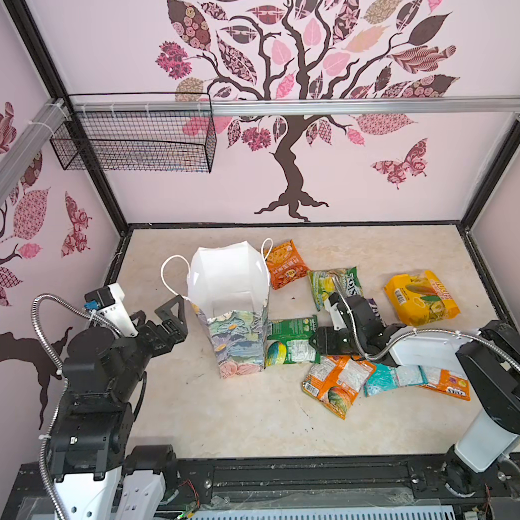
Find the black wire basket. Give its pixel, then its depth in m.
(162, 141), 0.814 m
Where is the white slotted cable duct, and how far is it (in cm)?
(431, 515), 72.2 cm
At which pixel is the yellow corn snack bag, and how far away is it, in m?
(417, 297), 0.986 m
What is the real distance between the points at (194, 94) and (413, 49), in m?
0.545
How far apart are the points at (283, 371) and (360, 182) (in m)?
0.645
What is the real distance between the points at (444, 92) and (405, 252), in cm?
47.1
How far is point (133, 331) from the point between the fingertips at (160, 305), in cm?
10.5
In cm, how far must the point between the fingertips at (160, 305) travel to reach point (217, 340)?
14.7
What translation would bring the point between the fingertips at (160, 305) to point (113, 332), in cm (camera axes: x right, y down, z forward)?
-0.1, 1.2, -18.8
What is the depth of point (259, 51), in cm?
85.4
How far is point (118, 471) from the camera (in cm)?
45.7
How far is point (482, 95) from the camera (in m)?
0.952
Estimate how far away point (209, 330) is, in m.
0.723
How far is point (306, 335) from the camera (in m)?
0.935
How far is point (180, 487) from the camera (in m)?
0.735
